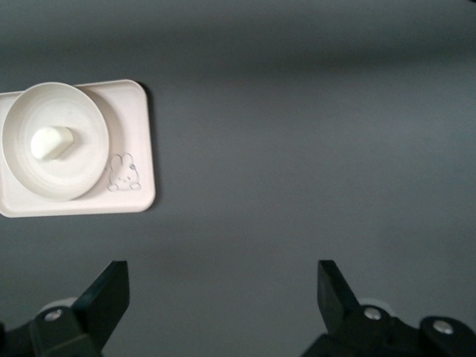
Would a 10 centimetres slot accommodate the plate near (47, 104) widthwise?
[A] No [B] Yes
A
